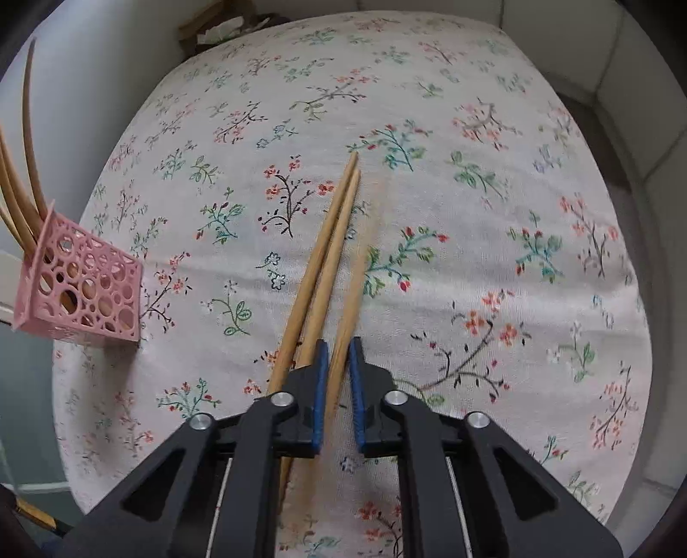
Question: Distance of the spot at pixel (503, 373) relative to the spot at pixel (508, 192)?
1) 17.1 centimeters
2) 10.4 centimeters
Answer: 2

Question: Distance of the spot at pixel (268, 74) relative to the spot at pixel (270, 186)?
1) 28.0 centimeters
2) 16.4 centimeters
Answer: 2

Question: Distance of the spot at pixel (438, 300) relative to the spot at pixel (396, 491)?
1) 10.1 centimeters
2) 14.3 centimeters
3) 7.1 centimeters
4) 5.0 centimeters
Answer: 1

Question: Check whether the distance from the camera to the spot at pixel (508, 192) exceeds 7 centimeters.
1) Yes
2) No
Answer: 1

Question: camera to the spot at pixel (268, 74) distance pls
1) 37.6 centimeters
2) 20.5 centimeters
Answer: 2

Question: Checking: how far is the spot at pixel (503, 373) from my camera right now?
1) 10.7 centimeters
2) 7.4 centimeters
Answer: 1

